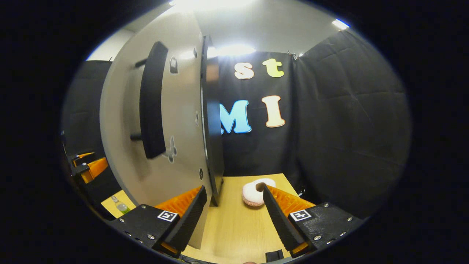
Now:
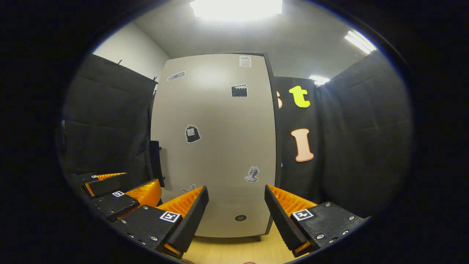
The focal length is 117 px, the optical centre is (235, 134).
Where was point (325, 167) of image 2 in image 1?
[300, 135]
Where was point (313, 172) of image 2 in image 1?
[285, 138]
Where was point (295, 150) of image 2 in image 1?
[265, 116]
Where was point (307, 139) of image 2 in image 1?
[278, 106]
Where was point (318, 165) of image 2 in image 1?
[291, 131]
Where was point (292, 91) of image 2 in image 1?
[265, 63]
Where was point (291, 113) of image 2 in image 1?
[262, 82]
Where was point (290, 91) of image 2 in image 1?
[263, 63]
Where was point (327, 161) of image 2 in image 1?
[301, 128]
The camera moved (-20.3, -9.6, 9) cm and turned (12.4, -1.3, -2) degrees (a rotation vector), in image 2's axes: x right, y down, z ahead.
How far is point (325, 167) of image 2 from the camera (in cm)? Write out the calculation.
In image 1: (300, 135)
Lens distortion: too large to triangulate
Estimated depth ≈ 69.9 cm
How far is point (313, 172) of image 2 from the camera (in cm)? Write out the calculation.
In image 1: (285, 138)
Lens distortion: too large to triangulate
Estimated depth ≈ 73.9 cm
